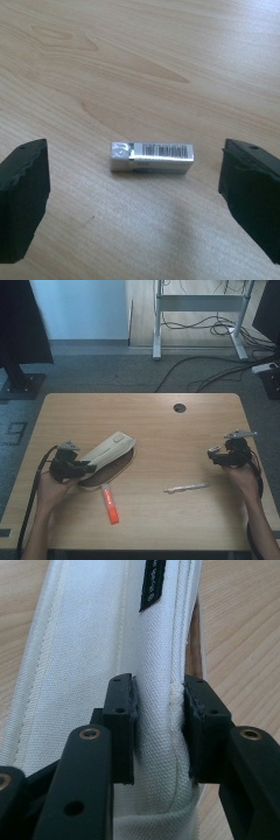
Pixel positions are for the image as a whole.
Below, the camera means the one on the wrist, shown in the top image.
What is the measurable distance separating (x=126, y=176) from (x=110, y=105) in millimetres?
50

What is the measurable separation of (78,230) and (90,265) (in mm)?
18

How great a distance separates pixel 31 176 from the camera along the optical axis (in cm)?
7.6

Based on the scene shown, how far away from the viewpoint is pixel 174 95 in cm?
17.4

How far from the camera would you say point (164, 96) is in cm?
17.3

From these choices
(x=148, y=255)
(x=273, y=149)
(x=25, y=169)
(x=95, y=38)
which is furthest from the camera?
(x=95, y=38)

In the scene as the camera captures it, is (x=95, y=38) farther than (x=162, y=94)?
Yes

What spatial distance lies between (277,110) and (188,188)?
8.3 centimetres

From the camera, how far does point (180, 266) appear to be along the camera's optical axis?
124 mm

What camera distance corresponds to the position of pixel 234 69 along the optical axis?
0.19 metres

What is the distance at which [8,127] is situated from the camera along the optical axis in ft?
0.50

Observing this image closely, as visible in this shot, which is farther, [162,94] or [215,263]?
[162,94]

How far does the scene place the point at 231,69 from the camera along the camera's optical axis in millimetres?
189

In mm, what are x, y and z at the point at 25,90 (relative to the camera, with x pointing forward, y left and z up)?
(167, 79, 34)

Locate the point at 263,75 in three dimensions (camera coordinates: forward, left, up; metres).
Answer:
(0.188, -0.086, 0.046)

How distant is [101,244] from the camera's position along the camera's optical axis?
0.411 feet
